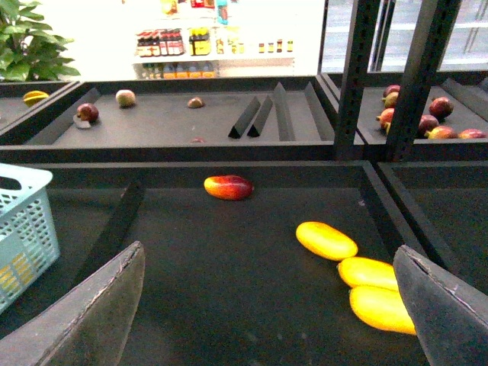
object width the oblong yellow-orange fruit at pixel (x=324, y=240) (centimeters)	6
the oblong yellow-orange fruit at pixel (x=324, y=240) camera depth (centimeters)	60
